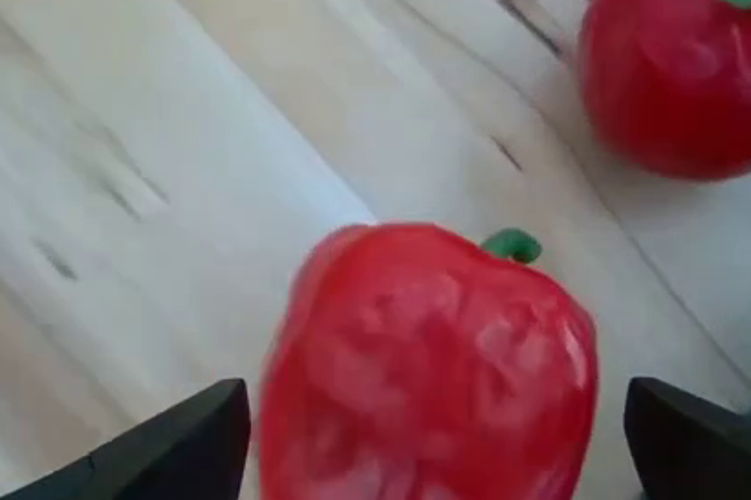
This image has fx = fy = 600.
how far from the red pepper near 431,383 are the gripper tips right now
=> 0.5 cm
How far does the arm still need to advance before the fingertips are even with the red tomato near 715,79?
=> 4.7 cm
aligned with the red tomato near 715,79 within 3.9 cm?
=> nope
